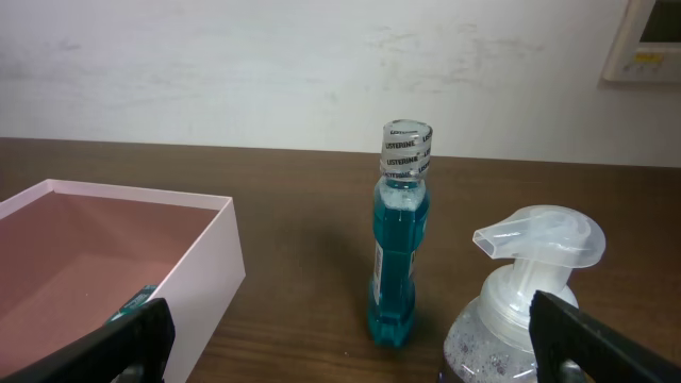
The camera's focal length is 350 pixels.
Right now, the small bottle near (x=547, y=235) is 9.7 centimetres from the gripper tips.
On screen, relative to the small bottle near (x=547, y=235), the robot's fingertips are lower.
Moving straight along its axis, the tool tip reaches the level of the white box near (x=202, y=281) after 13.8 centimetres.
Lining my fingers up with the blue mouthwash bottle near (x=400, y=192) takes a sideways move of 3.9 centimetres right.
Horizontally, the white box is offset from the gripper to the left.
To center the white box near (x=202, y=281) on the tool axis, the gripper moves 10.4 centimetres left and 10.1 centimetres down.
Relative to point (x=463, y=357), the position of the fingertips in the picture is higher.
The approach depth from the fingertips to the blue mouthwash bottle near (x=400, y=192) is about 12.5 centimetres.
